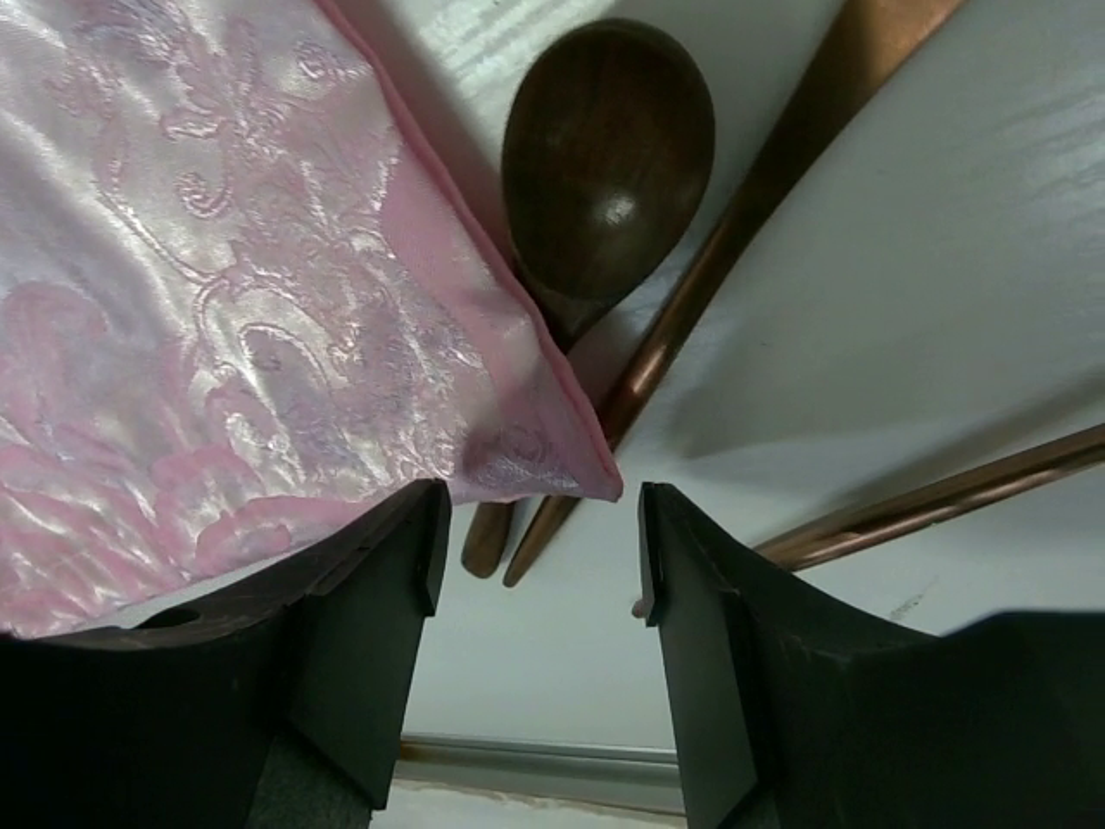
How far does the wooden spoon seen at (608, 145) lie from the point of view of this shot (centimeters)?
9.5 centimeters
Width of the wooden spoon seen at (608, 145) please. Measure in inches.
1.6 inches
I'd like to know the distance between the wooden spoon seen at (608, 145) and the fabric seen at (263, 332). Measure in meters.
0.094 meters
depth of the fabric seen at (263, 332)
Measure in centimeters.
15.0 centimeters
